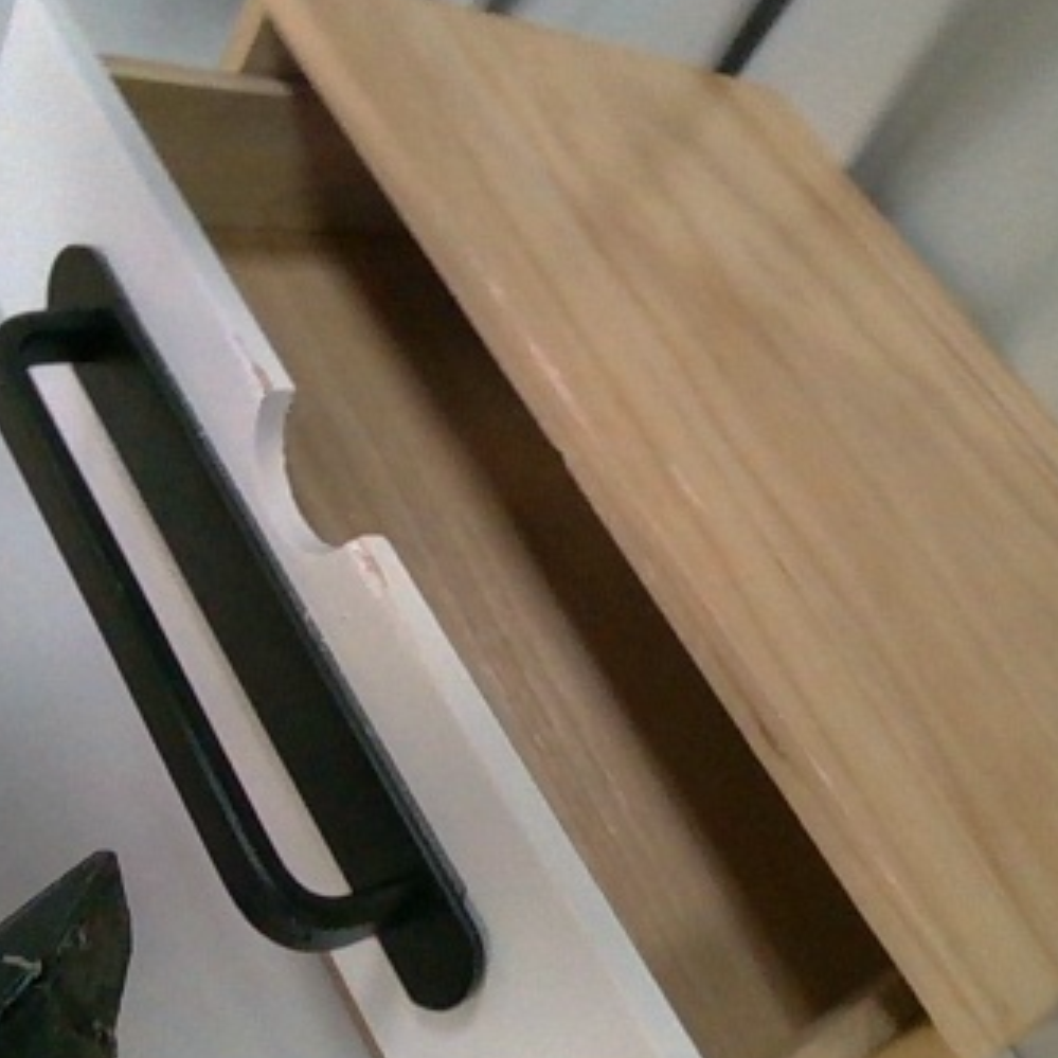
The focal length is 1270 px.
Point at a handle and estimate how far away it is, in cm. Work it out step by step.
Pixel: (401, 900)
Edge pixels: (134, 698), (300, 605)
Apparent size = √((300 - 134)² + (698 - 605)²) = 190 px
Physical size ≈ 3.9 cm
Distance from the camera = focal length × physical size / apparent size = 1270 × 3.9 / 190 = 26.1 cm
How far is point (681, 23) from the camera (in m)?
0.547
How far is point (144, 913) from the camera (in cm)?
39.7
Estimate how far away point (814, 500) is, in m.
0.343
